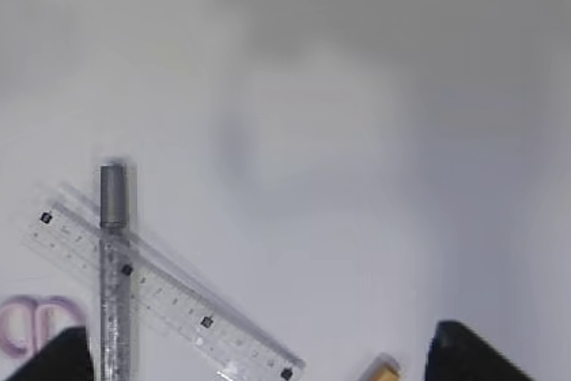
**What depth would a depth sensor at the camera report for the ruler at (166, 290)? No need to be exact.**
About 35 centimeters.

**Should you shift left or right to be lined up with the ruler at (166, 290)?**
Pretty sure it's left.

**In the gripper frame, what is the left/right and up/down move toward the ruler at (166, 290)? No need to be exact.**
Move the gripper 4 centimeters to the left and 11 centimeters down.

